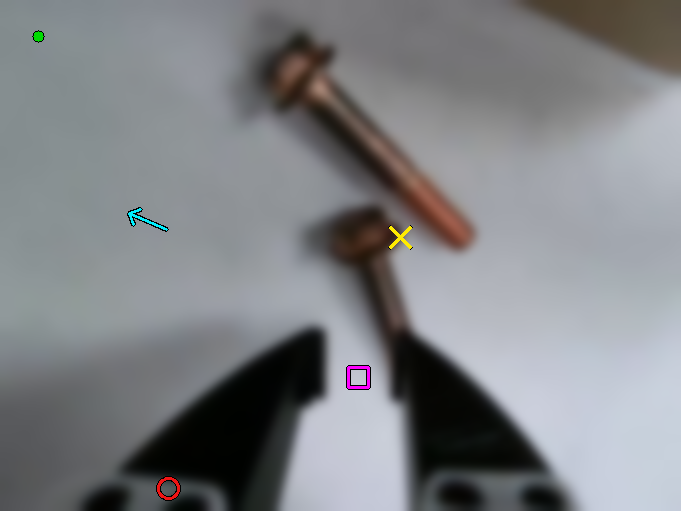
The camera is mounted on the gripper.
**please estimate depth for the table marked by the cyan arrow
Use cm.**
13.0 centimetres.

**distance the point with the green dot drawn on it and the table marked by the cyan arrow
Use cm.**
4.6 centimetres.

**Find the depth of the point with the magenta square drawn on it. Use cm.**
16.1 centimetres.

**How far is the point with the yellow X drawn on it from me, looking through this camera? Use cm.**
13.6 centimetres.

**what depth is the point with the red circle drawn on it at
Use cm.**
7.3 centimetres.

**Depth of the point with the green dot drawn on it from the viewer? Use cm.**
11.4 centimetres.

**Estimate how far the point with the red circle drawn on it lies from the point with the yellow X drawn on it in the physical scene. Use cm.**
8.6 centimetres.

